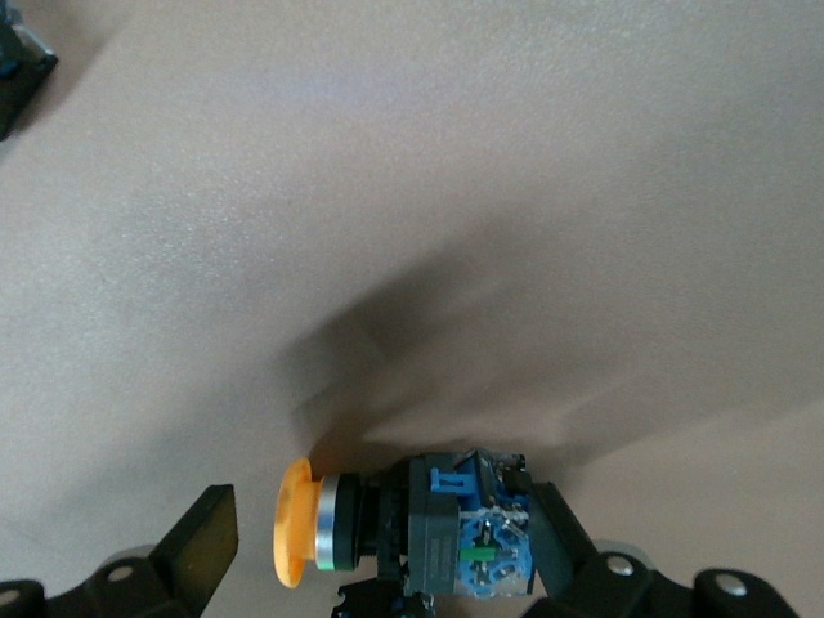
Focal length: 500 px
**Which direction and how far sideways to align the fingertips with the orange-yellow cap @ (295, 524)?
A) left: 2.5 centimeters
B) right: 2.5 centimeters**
A)

